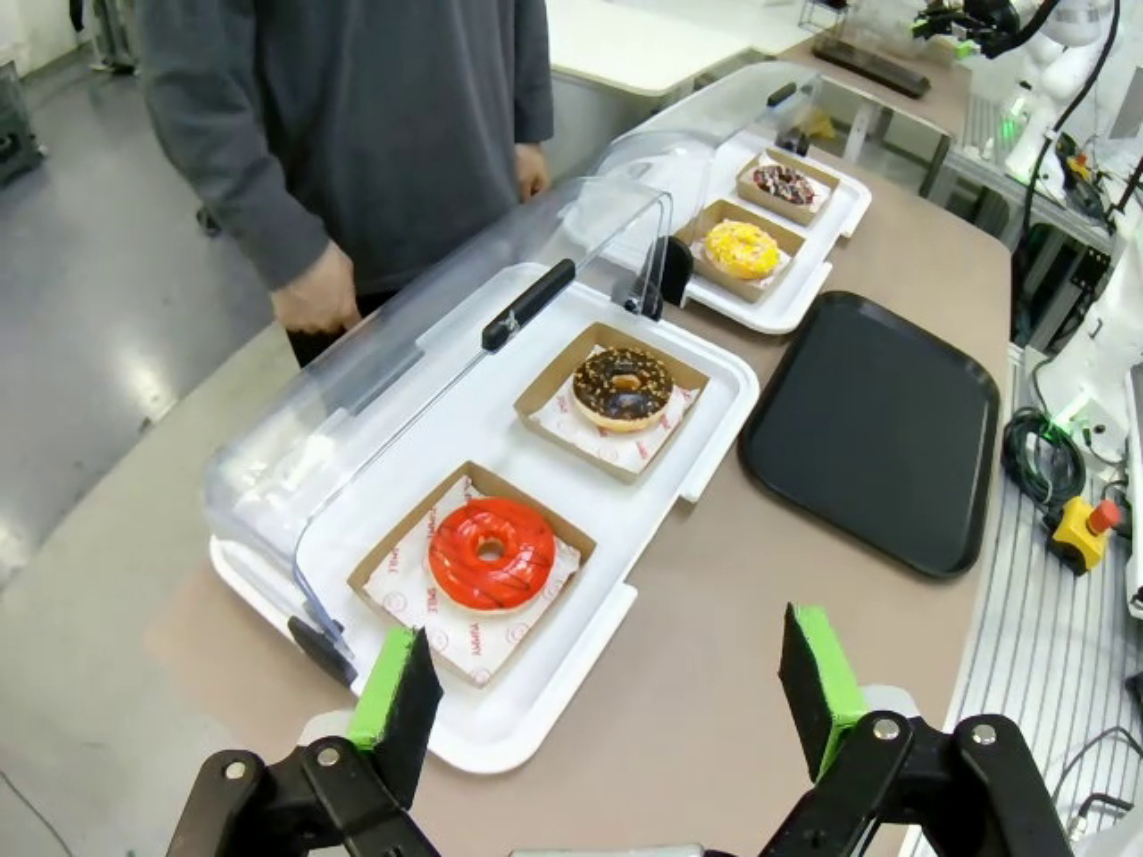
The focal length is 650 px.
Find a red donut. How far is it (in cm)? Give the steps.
Location: (493, 549)
Edge pixels: (429, 554), (554, 554)
Size in the image = 554 − 429 = 125 px
Physical size ≈ 9.3 cm
Distance from the camera = focal length × physical size ÷ size in the image = 650 × 9.3 ÷ 125 = 48.4 cm
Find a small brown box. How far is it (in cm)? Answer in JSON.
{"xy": [597, 334], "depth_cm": 63.8}
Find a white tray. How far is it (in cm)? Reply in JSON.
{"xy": [486, 732], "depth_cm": 41.6}
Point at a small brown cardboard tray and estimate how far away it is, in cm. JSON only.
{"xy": [795, 213], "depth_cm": 83.2}
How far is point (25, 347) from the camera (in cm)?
166.4
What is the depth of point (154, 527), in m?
1.400
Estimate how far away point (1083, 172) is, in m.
1.502
